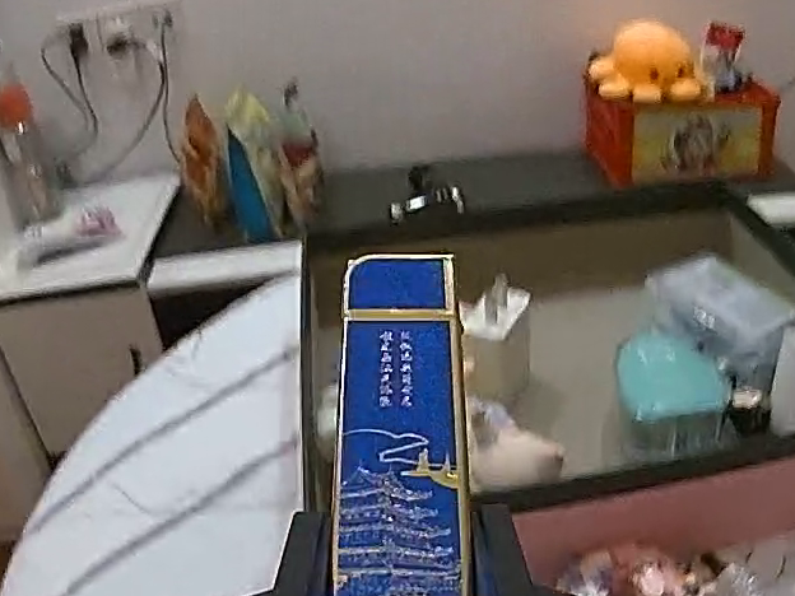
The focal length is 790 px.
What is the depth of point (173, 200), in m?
1.397
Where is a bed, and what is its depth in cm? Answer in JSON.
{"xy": [182, 488], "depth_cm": 37.4}
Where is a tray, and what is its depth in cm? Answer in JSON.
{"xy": [743, 501], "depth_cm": 29.6}
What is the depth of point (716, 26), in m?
1.371
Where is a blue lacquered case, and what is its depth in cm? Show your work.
Location: (401, 501)
Endpoints: (334, 486), (466, 486)
Size in the image = 466 − 334 = 132 px
Real size ≈ 1.9 cm
Depth = focal length × real size ÷ size in the image = 790 × 1.9 ÷ 132 = 11.4 cm
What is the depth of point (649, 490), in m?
0.286
